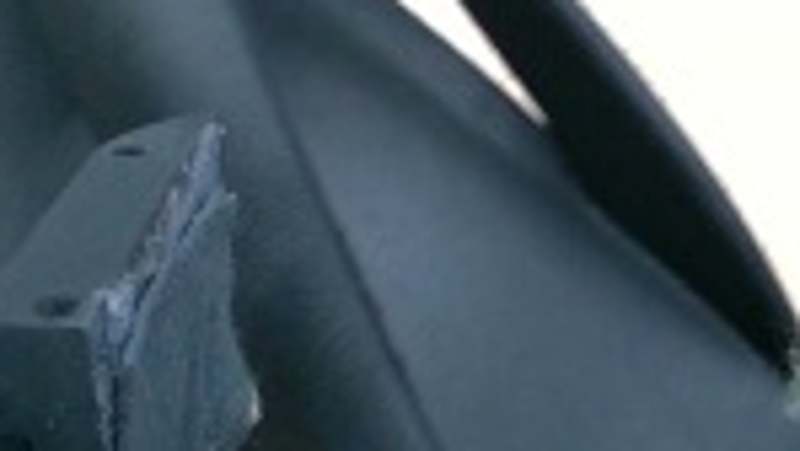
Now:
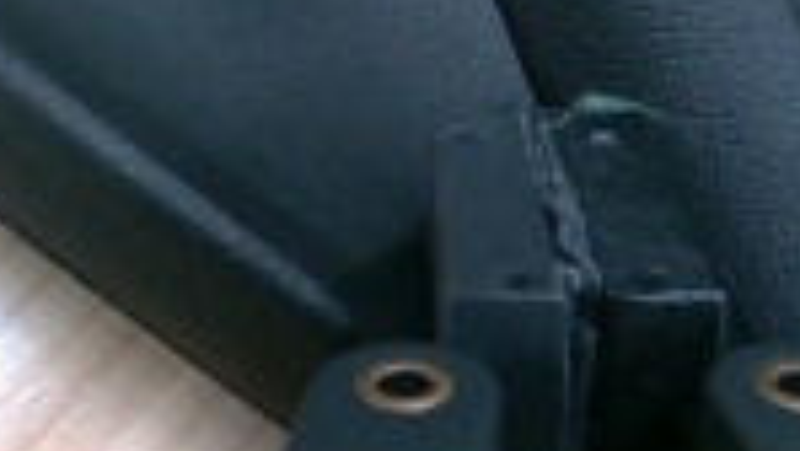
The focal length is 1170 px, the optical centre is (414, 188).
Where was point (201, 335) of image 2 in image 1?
out of view
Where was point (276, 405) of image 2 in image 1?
out of view
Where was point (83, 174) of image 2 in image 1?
out of view
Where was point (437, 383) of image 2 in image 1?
on the gripper
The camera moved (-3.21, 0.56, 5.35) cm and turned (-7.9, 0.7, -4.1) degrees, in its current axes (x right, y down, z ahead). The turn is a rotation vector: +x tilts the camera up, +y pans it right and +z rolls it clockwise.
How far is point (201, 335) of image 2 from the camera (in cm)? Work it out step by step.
Same point in image 1: out of view, so can't triangulate
Depth by eye: about 10.9 cm
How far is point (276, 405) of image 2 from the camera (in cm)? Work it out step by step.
Same point in image 1: out of view, so can't triangulate
Depth by eye: about 10.9 cm
